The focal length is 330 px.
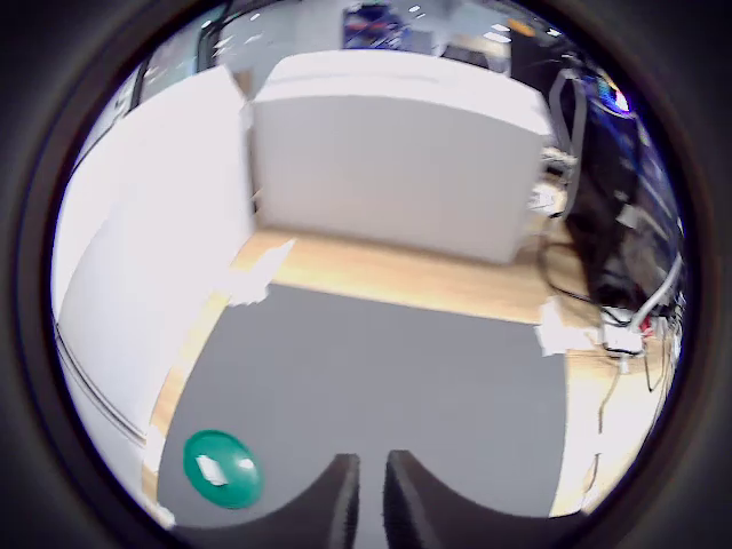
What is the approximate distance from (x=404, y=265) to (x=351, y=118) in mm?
185

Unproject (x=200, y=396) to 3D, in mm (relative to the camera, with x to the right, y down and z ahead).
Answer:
(-166, 111, 253)

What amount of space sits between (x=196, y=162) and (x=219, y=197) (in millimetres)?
70

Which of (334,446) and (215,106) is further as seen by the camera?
(215,106)

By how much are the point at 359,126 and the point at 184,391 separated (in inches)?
13.07

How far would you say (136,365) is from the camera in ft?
0.684

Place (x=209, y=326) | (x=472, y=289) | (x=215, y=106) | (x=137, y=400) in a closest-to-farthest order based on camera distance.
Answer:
(x=137, y=400)
(x=215, y=106)
(x=209, y=326)
(x=472, y=289)

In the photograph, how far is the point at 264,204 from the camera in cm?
41.3

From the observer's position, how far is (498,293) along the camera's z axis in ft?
1.161

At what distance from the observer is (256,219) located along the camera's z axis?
451 mm

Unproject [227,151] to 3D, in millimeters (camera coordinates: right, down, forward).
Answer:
(-168, -156, 313)

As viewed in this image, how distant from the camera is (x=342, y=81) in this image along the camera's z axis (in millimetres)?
276

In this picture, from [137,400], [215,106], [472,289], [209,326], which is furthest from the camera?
[472,289]

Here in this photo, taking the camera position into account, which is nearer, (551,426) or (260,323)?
(551,426)

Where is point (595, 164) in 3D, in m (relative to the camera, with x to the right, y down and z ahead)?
(0.334, -0.177, 0.299)

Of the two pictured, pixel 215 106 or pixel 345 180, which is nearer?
pixel 215 106

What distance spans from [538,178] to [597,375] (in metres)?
0.244

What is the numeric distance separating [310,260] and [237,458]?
0.844 feet

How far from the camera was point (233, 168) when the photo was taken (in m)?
0.339

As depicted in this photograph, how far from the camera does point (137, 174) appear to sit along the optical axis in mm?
175

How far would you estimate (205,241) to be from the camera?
0.322 meters

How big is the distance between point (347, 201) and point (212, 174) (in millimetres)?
172

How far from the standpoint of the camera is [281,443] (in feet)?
0.757
